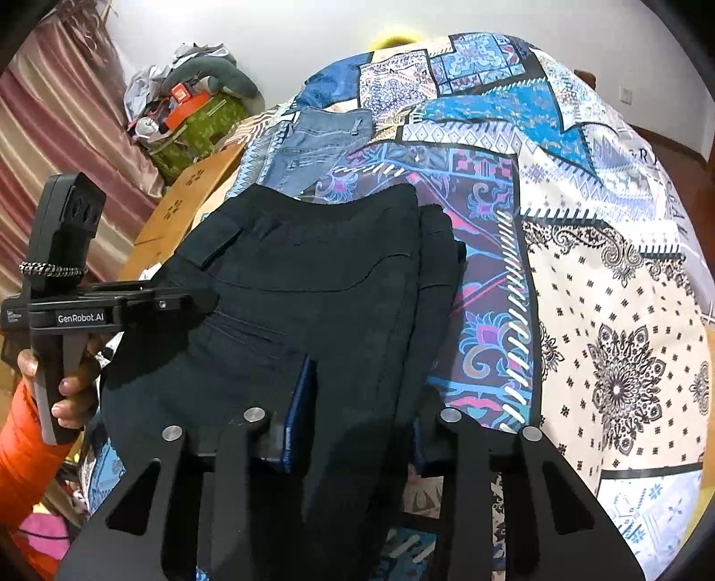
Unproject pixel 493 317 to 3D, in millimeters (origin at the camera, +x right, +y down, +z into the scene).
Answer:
(86, 13, 149)

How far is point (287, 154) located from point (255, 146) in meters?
0.120

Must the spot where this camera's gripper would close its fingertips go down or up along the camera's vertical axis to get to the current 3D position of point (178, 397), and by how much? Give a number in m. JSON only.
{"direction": "down", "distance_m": 0.029}

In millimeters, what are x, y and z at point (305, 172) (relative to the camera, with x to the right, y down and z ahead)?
(-72, -208, 426)

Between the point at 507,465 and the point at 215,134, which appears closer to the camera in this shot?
the point at 507,465

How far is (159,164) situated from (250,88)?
76.9cm

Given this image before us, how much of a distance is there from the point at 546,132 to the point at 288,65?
1.511 metres

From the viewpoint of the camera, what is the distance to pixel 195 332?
17.0cm

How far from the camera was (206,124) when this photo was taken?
1144 mm

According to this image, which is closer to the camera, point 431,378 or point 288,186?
point 431,378

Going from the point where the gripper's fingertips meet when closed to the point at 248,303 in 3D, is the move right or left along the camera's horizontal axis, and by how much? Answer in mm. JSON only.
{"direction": "left", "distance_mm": 67}

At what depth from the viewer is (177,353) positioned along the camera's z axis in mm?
164

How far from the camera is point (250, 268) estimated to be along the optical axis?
18.8 centimetres

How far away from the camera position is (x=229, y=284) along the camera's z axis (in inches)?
7.28

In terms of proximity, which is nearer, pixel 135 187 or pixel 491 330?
pixel 491 330

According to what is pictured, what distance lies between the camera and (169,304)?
0.148 m

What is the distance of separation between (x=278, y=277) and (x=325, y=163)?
0.312 meters

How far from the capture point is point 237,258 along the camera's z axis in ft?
0.643

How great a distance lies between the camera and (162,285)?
0.610ft

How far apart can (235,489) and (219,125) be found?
1.700 m

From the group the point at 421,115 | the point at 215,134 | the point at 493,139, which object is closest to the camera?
the point at 493,139

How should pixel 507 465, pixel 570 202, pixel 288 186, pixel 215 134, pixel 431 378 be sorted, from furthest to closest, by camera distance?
pixel 215 134 > pixel 288 186 > pixel 570 202 > pixel 431 378 > pixel 507 465

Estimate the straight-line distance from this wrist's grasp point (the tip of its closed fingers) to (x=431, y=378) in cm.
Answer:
4.4

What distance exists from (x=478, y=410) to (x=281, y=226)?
0.180 m

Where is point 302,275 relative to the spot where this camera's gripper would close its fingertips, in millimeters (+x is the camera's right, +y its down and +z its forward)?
(-30, -50, 43)

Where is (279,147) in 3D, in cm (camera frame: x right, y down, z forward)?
(-13.6, -29.5, 47.8)

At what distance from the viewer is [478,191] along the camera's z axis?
0.746ft
